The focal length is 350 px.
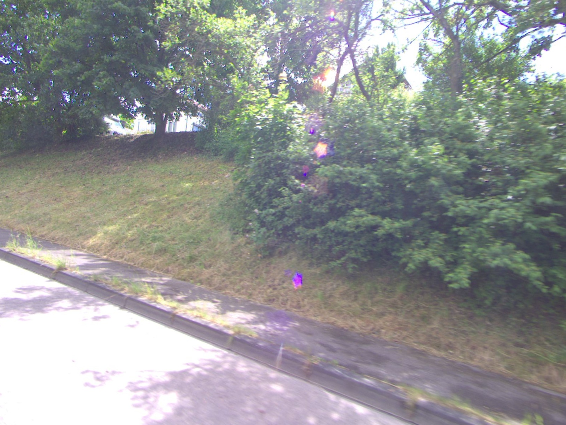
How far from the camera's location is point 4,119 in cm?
2445

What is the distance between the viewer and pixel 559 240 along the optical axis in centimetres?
444

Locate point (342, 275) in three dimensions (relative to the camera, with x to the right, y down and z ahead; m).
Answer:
(1.01, 1.02, 5.83)

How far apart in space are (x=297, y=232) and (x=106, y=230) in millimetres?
5512

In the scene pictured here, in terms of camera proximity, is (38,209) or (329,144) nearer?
(329,144)

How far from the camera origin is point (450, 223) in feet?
16.3

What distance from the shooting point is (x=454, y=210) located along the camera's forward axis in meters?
4.93

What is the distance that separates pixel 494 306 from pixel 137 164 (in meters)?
15.5

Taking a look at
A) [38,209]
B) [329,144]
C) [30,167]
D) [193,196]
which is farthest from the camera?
[30,167]

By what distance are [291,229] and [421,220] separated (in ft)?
8.77

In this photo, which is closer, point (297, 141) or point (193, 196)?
point (297, 141)

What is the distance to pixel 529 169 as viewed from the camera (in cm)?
462

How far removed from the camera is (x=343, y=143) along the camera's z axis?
6.00m

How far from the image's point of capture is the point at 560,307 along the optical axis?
172 inches

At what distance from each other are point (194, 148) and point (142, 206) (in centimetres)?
782

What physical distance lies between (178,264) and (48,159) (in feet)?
61.6

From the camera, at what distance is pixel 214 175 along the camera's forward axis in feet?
42.4

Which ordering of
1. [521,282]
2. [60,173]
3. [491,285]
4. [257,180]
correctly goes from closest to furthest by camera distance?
[491,285]
[521,282]
[257,180]
[60,173]

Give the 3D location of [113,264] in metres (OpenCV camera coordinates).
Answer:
(-3.47, 1.03, 7.30)

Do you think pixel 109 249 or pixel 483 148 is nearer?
pixel 483 148

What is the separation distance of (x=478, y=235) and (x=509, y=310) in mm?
1221

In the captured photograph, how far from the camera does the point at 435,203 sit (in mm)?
5082

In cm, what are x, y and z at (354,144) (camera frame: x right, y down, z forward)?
(121, -111, 590)
